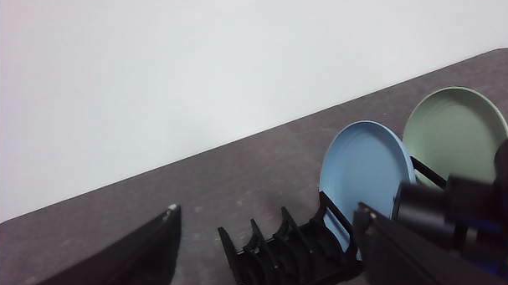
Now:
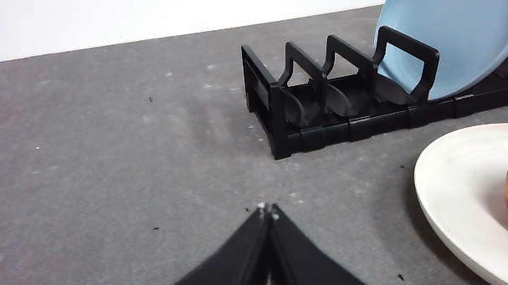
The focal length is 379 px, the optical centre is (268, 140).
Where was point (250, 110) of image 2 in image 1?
[230, 268]
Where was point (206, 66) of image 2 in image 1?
[194, 208]
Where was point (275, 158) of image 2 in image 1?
out of view
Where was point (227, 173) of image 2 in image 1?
out of view
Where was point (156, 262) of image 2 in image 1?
out of view
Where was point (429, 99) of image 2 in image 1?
[357, 259]
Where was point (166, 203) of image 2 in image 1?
out of view
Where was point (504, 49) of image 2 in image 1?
hidden
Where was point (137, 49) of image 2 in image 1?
[137, 188]
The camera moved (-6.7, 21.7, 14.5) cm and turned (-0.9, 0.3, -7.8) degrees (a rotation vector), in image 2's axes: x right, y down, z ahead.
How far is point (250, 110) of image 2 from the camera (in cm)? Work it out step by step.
In image 1: (230, 268)
Lens distortion: small
Without the rotation = (230, 268) rotated by (0.9, -0.3, 7.8) degrees = (212, 255)
Shift in y = 255 − 110 = 145 px
Pixels from centre = 255 − 140 = 115 px
Depth = (focal length × move down − pixels from centre × move ahead) ÷ shift = (379 × 21.7 − 115 × 14.5) ÷ 145 = (8224.3 − 1667.5) ÷ 145 = 6556.8 ÷ 145 = 45.2 cm
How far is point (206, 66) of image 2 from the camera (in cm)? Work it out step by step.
In image 1: (194, 208)
Lens distortion: small
Without the rotation = (194, 208) rotated by (0.9, -0.3, 7.8) degrees = (184, 191)
Shift in y = 191 − 66 = 125 px
Pixels from centre = 191 − 140 = 51 px
Depth = (focal length × move down − pixels from centre × move ahead) ÷ shift = (379 × 21.7 − 51 × 14.5) ÷ 125 = (8224.3 − 739.5) ÷ 125 = 7484.8 ÷ 125 = 59.9 cm
